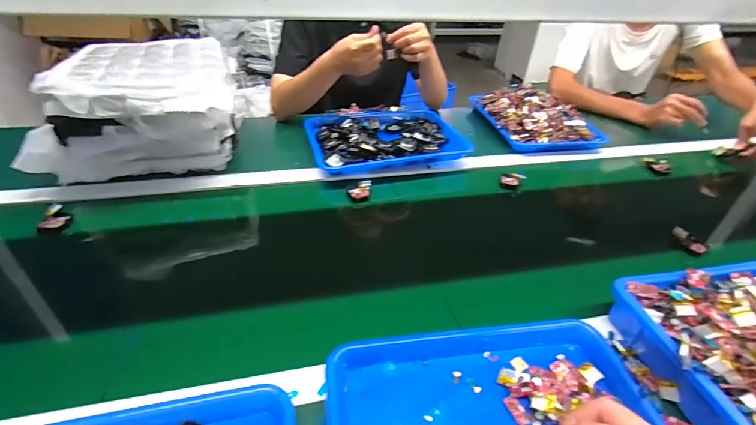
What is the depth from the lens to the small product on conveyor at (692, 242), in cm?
65.2
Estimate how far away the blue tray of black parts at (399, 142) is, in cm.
86.9
